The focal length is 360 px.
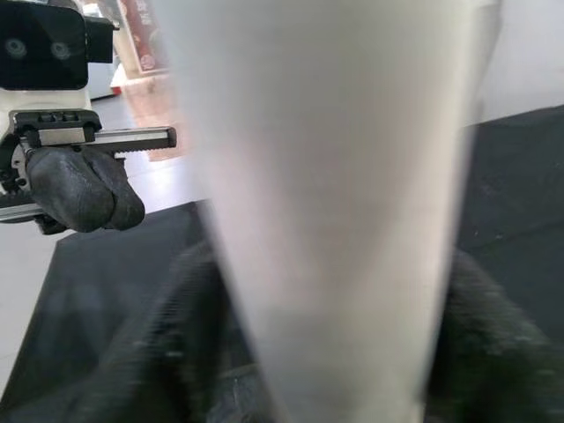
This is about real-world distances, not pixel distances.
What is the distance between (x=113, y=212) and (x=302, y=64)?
114mm

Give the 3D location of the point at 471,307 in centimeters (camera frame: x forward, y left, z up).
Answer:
(6.1, -3.2, -1.7)

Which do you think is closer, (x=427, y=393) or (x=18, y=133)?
(x=427, y=393)

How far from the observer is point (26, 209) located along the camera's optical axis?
6.89 inches

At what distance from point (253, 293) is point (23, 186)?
16.5 centimetres

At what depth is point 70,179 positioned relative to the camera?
0.443 ft

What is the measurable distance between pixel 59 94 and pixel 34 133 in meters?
0.02

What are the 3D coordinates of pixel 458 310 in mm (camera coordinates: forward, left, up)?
(61, -30, -17)

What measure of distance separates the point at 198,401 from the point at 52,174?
0.12m

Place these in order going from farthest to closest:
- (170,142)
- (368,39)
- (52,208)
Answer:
1. (170,142)
2. (52,208)
3. (368,39)

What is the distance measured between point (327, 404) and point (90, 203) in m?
0.11

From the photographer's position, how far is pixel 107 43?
18.7 centimetres

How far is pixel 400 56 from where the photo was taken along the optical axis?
0.05m

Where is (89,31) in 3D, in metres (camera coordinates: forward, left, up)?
(0.178, 0.097, 0.089)

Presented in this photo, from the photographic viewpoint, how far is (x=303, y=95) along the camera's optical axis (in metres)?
0.05

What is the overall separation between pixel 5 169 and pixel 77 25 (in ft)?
0.25

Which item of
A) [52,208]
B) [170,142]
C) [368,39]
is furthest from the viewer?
[170,142]

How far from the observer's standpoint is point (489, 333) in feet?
0.19

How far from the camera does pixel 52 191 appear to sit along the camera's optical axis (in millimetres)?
137

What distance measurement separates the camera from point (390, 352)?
6.0 cm

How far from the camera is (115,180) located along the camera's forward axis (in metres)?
0.15

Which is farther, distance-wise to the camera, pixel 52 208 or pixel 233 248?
pixel 52 208

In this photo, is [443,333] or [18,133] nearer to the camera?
[443,333]
